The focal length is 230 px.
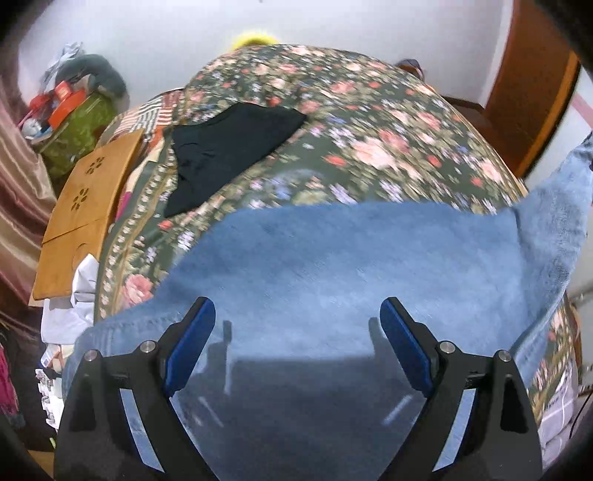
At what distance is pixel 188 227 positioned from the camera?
0.268 meters

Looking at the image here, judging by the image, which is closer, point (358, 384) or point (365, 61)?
point (358, 384)

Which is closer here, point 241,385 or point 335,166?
point 241,385

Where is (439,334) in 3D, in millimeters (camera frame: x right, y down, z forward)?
(100, 67, 126)

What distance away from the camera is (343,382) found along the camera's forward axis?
0.378 ft

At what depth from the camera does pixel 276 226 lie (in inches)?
7.18

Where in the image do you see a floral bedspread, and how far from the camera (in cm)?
(371,148), 25.9 cm

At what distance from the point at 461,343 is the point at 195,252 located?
0.732 ft

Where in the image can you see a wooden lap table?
[89,207]

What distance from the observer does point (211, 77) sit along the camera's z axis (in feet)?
1.581

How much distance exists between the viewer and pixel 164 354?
62 millimetres

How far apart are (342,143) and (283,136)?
100 mm

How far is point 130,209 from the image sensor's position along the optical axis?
298mm

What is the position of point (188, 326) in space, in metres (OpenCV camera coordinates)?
(-0.044, 0.036, 0.080)

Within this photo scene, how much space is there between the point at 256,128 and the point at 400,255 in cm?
33.2

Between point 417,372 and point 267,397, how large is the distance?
0.301 ft

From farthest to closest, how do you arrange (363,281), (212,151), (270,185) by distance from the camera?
(212,151) > (270,185) > (363,281)

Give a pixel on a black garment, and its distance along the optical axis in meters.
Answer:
[230, 148], 0.357 meters

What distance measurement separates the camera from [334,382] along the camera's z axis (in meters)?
0.116

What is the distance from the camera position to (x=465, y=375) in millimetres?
48
